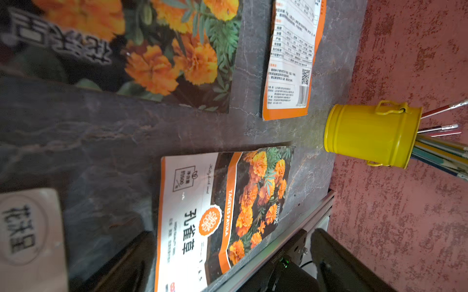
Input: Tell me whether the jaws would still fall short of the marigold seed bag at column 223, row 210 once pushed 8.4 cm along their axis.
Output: no
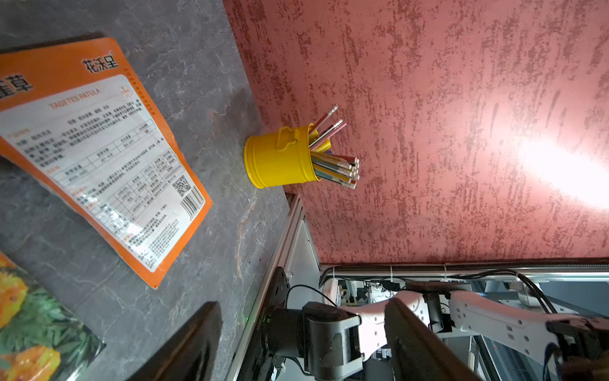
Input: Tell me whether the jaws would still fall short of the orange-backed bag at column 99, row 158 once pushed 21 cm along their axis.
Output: no
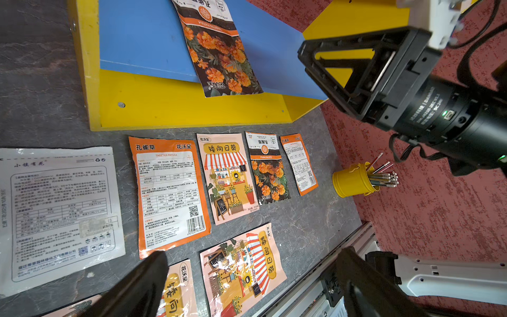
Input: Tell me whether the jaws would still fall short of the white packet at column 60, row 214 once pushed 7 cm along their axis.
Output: yes
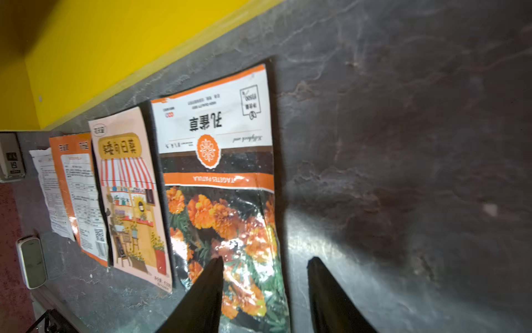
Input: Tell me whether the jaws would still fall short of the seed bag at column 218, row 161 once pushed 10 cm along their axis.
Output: no
